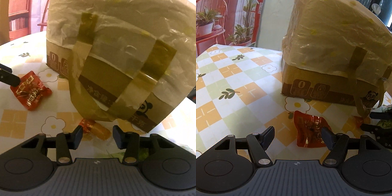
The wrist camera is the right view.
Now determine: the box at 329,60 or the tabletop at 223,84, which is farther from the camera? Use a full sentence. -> Of the box at 329,60 and the tabletop at 223,84, the one farther from the camera is the tabletop.
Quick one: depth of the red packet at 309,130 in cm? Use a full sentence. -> The red packet at 309,130 appears at a camera distance of 18.7 cm.
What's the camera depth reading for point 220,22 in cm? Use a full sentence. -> As far as I can tell, point 220,22 is 62.9 cm from the camera.
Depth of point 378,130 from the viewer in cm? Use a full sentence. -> The image puts point 378,130 at a depth of 17.7 cm.
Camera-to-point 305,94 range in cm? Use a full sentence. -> Point 305,94 sits 24.2 cm from the camera.
